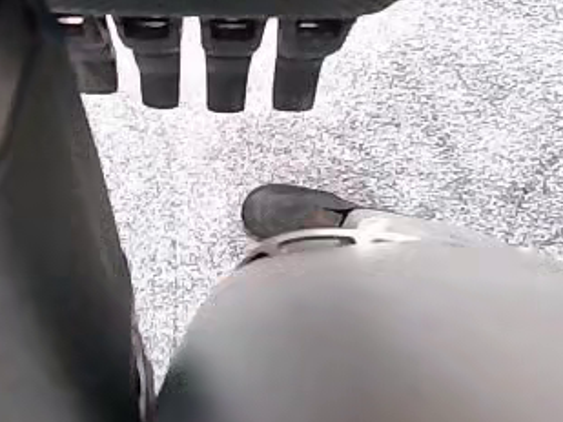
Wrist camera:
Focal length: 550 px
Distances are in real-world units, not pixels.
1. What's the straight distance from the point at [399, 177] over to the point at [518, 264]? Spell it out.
fifty-two centimetres
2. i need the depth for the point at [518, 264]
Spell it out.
eleven centimetres
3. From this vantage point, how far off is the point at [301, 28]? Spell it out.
eleven centimetres
